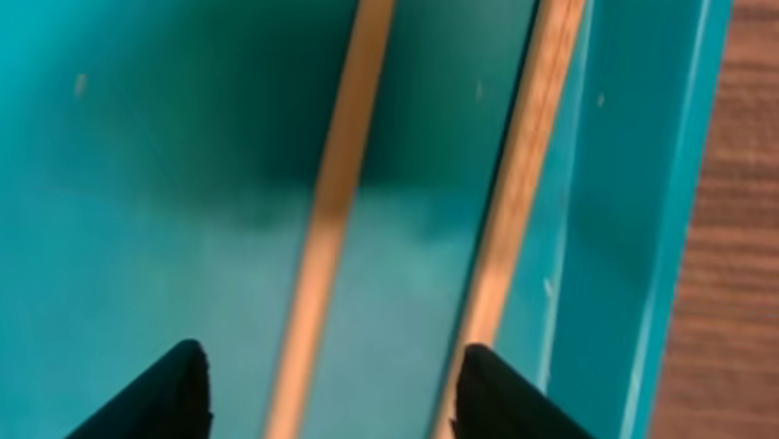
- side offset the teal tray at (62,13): left 2.1 in
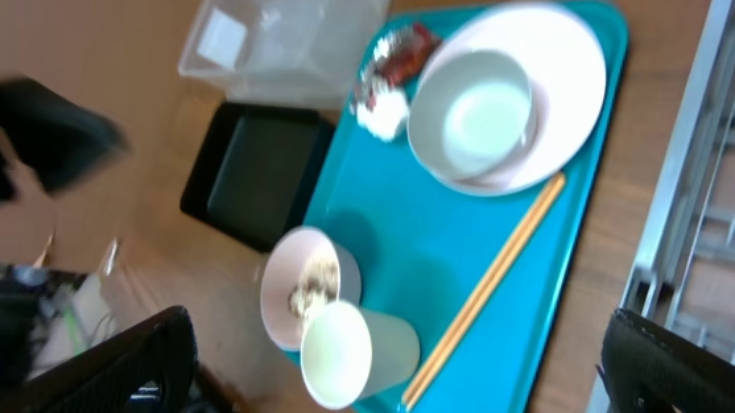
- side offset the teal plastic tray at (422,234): right 0.9 in
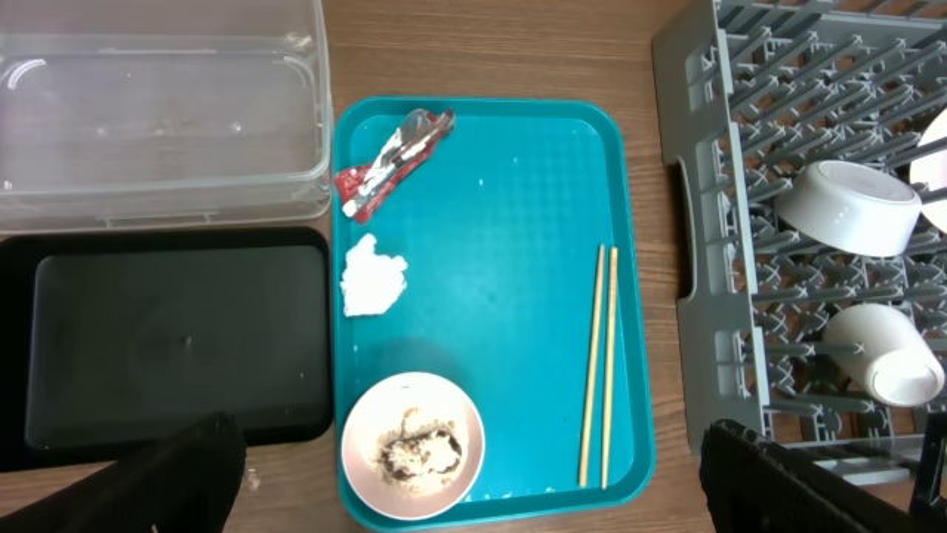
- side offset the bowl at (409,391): left 2.3 in
